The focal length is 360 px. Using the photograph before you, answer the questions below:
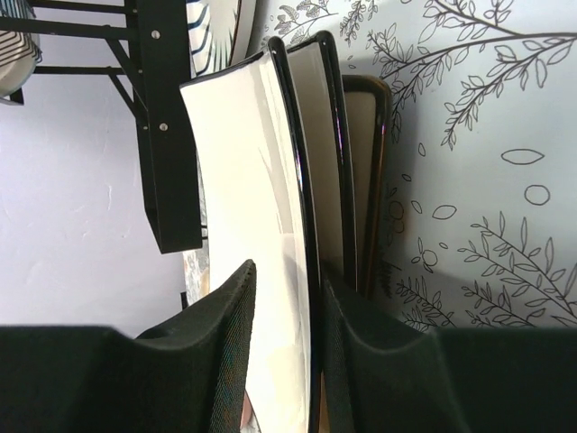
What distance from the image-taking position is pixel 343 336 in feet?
0.234

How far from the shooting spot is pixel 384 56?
139 mm

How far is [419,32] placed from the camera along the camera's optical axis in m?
0.122

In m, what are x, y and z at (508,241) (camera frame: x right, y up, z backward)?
(0.064, -0.006, -0.101)

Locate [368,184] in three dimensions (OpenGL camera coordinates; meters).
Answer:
(0.028, 0.013, -0.126)

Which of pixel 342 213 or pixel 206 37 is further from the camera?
pixel 206 37

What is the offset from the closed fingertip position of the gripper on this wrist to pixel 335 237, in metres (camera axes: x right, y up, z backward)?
(0.018, 0.013, 0.026)

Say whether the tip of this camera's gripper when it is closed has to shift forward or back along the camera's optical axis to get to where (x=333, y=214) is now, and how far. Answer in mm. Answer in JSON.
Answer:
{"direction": "back", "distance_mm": 29}

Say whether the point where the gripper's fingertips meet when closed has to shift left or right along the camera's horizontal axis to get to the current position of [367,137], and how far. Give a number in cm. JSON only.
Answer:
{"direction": "right", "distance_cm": 2.9}

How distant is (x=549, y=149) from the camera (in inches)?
3.49

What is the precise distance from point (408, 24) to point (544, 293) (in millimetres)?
99

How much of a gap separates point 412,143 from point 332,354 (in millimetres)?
82

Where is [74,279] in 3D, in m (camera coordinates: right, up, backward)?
(-0.491, -0.134, -0.804)

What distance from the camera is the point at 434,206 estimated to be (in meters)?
0.126

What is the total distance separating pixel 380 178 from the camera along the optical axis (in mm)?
123

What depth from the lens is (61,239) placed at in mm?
776

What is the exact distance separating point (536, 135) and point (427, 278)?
6.1 cm

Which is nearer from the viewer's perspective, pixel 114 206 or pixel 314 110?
pixel 314 110

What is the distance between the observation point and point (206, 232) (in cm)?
44.5

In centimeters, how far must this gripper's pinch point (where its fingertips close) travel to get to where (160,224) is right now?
30.1

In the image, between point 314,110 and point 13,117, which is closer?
point 314,110

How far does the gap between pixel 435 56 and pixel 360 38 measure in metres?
0.046

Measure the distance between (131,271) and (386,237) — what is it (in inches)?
32.59

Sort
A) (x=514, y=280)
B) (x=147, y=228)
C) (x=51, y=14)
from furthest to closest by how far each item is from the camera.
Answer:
1. (x=147, y=228)
2. (x=51, y=14)
3. (x=514, y=280)

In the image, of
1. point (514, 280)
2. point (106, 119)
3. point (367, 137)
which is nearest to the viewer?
point (514, 280)

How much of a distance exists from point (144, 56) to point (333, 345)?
0.377 metres

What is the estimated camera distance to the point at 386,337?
70 millimetres
